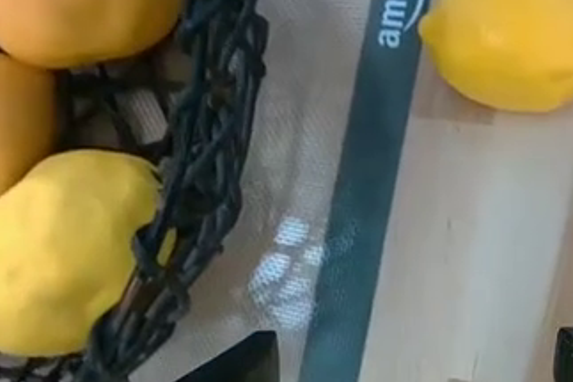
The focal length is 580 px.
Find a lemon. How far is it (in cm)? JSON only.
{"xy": [45, 256], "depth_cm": 18.5}
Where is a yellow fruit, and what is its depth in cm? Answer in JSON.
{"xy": [525, 27], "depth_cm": 18.2}
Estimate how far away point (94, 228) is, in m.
0.189
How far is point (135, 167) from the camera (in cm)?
20.4
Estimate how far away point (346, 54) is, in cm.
23.9
